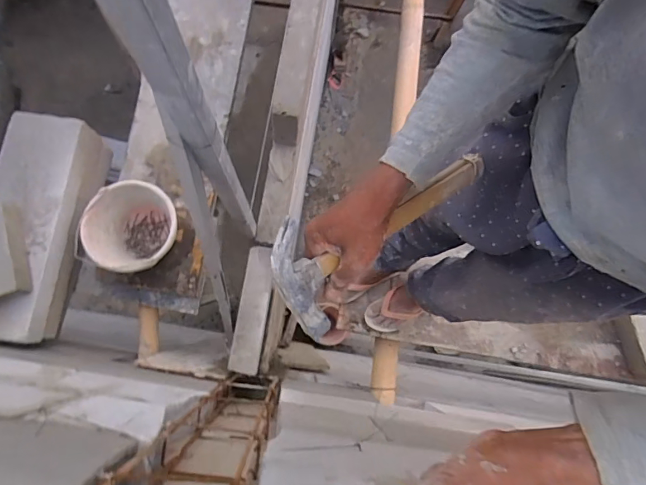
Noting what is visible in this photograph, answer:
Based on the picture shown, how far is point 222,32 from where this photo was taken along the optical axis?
144.3 centimetres

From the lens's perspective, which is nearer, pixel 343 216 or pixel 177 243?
pixel 343 216

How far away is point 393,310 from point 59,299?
97.4cm

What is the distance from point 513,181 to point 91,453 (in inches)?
23.80

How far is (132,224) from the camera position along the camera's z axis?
128.6 centimetres

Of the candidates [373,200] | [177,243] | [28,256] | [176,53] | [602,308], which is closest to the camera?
[176,53]

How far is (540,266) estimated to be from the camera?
0.568m

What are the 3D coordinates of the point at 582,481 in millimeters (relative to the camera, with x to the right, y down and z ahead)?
(168, 155, 298)

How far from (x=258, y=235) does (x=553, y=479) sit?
104.8 cm

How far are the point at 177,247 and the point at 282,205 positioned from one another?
34.2 cm

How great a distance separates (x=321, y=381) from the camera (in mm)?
1411

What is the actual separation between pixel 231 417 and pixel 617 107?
1.039 meters

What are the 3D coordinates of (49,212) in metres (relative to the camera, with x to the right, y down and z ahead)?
(-0.747, -0.081, 1.105)

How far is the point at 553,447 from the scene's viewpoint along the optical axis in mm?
314

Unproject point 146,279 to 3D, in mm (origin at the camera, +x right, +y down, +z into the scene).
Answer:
(-541, 111, 1266)

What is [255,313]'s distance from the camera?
120.4 centimetres

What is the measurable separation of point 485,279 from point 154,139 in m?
1.090

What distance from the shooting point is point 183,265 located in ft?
4.167

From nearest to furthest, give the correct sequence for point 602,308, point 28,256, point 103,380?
point 602,308, point 103,380, point 28,256

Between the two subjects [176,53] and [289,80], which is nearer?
[176,53]

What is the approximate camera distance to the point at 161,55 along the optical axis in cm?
34.0

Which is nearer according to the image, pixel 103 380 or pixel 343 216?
pixel 343 216

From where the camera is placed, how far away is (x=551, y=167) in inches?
17.00
